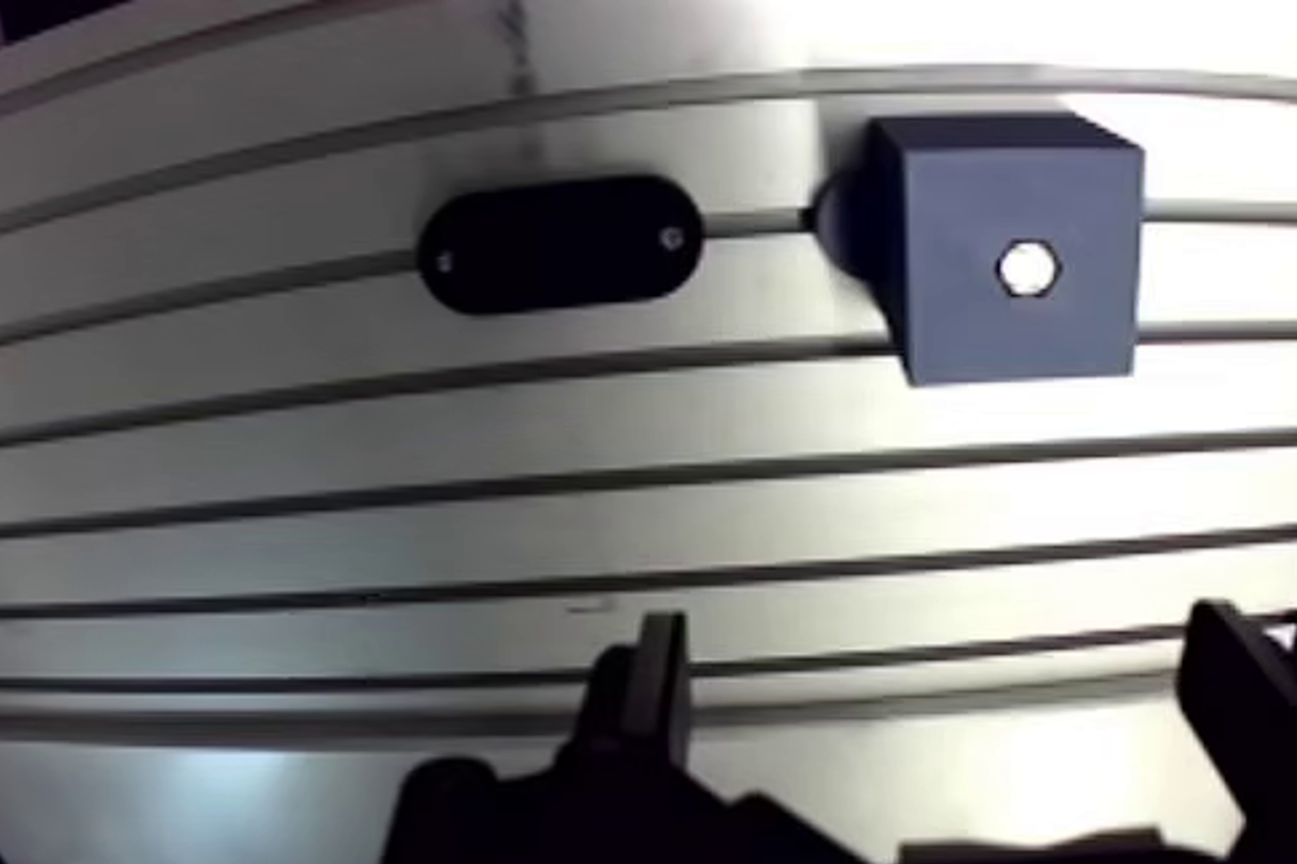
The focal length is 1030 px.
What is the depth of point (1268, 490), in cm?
41.6
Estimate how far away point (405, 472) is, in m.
0.41
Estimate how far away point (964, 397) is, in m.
0.39
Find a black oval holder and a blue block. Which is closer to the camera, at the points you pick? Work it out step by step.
Black oval holder: pixel (560, 244), depth ≈ 34.8 cm
Blue block: pixel (1004, 250), depth ≈ 29.2 cm
Compare the depths: 29.2 < 34.8
Closer: blue block
